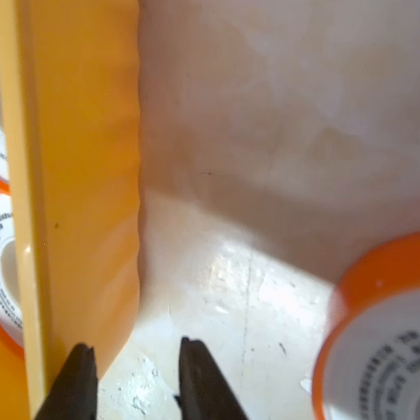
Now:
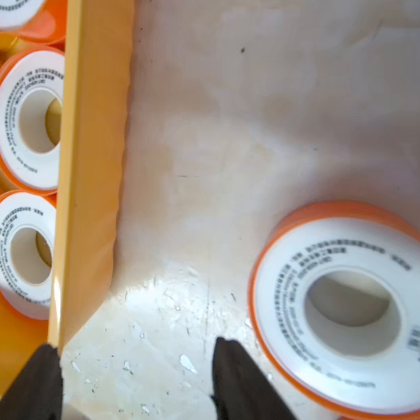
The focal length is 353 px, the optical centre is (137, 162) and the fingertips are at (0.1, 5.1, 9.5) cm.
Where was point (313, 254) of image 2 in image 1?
out of view
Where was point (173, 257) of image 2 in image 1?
[194, 286]
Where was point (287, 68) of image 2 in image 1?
out of view
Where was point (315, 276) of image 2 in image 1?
out of view
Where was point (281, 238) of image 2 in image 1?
[382, 302]
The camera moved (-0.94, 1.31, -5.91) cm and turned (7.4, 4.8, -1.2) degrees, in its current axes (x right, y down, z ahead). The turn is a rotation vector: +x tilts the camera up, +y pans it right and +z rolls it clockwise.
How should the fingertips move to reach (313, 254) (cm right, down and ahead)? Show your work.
Match in image 1: out of view, so can't triangulate
Depth by eye ~ 13.3 cm
Right of the camera ~ 6.6 cm
Down from the camera ~ 3.3 cm
Offset = (right, down, depth) - fingertips = (6.6, 3.3, 13.3) - (0.1, 5.1, 9.5) = (6.5, -1.8, 3.8) cm
Is that point where the fingertips would close? no
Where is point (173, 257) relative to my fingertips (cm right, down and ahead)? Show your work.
Match in image 1: (194, 286)
Lens distortion: small
Without the rotation = (194, 286) rotated by (-7.4, -4.8, 1.2) degrees = (163, 339)
Parallax in y = 339 - 257 = 82 px
Pixels from centre = 339 - 162 = 177 px
Depth = (focal length * move down - pixels from centre * move ahead) / parallax = (353 * 1.31 - 177 * (-5.91)) / 82 = (462.43 - (-1046.07)) / 82 = 1508.5 / 82 = 18.4 cm
Right of the camera ~ 1.9 cm
Down from the camera ~ 4.6 cm
Offset = (right, down, depth) - fingertips = (1.9, 4.6, 18.4) - (0.1, 5.1, 9.5) = (1.8, -0.5, 8.9) cm
Is that point where the fingertips would close? no
